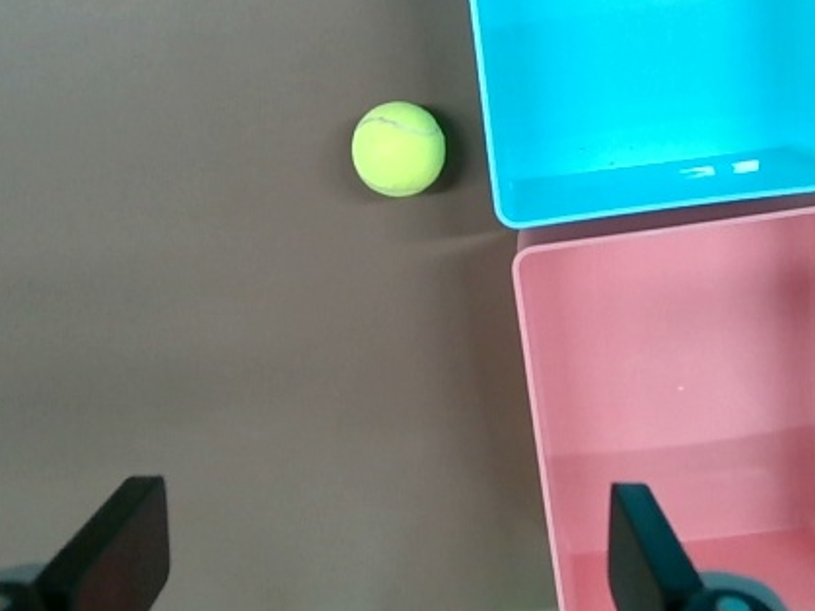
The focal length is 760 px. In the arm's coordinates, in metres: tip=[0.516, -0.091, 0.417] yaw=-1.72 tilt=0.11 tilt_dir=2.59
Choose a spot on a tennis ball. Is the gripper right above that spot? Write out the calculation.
Tennis ball: pixel (397, 139)
Going straight down, the gripper lands at: (448, 182)
Gap right in the picture ≈ -0.033 m
Gap up in the picture ≈ 0.040 m
Picture right, in the arm's axes = (cos(yaw), sin(yaw)) = (cos(-1.72), sin(-1.72)) = (-0.149, -0.989)
Picture up, in the arm's axes = (-sin(yaw), cos(yaw)) = (0.989, -0.149)
Move = gap right · picture right + gap up · picture up = -0.033 · (-0.149, -0.989) + 0.040 · (0.989, -0.149) = (0.044, 0.027) m
Target = tip + move = (0.516, -0.091) + (0.044, 0.027) = (0.560, -0.064) m
Length of the move = √(0.044² + 0.027²) = 0.052 m
Lined up (within 0.02 m)? 0.052 ≥ 0.02, so no
